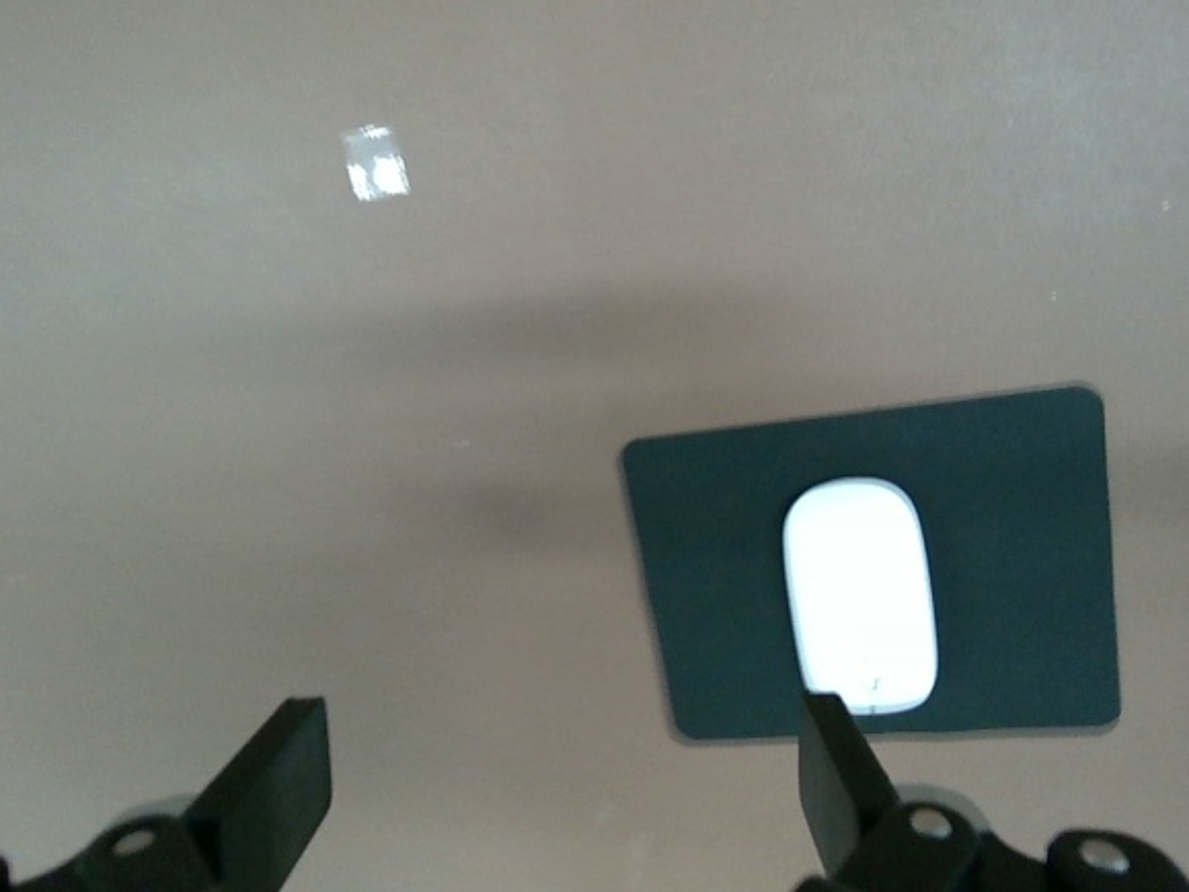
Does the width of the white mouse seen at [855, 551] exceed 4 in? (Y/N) N
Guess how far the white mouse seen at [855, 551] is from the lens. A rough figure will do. 36 cm
